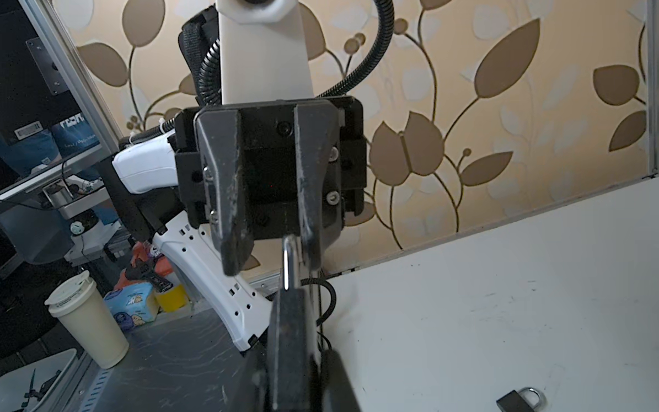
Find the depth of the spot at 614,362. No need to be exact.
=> 21 inches
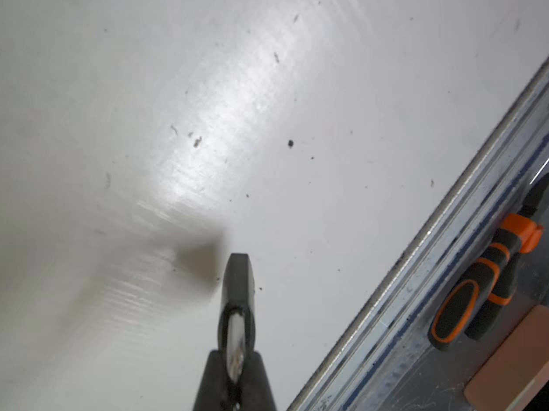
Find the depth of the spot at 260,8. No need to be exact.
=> 4 inches
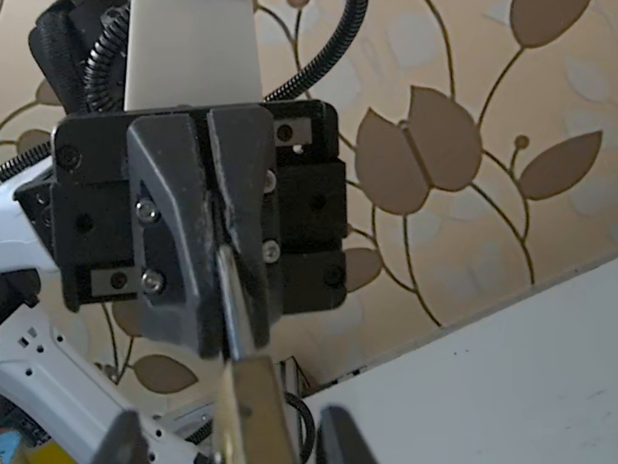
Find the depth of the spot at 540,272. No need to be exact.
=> 33 inches
